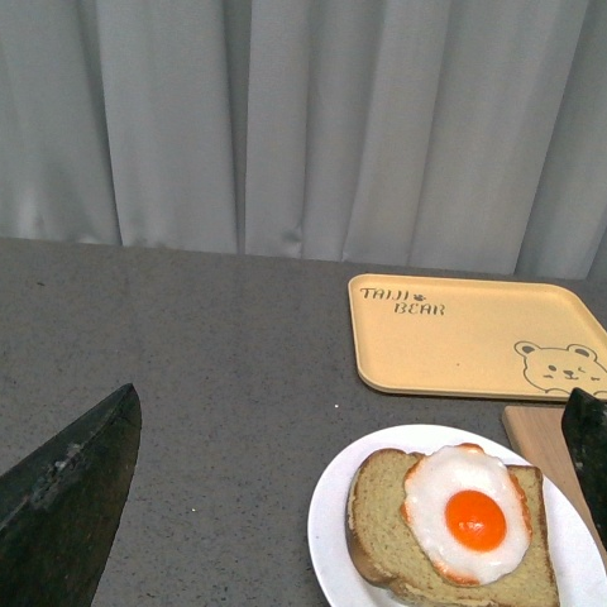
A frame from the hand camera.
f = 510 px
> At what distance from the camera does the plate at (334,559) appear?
13.2 inches
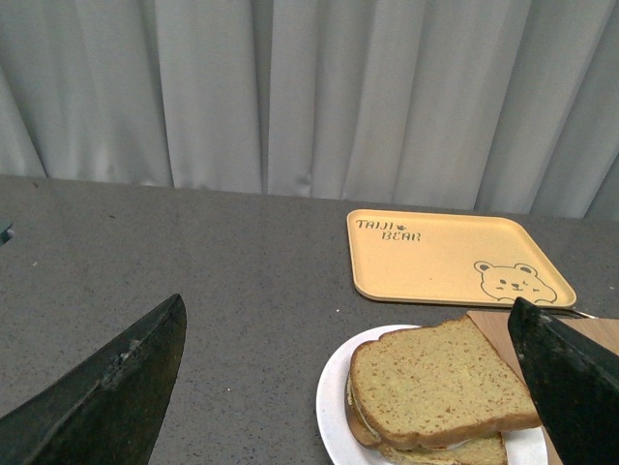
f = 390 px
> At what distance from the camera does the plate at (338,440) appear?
12.8 inches
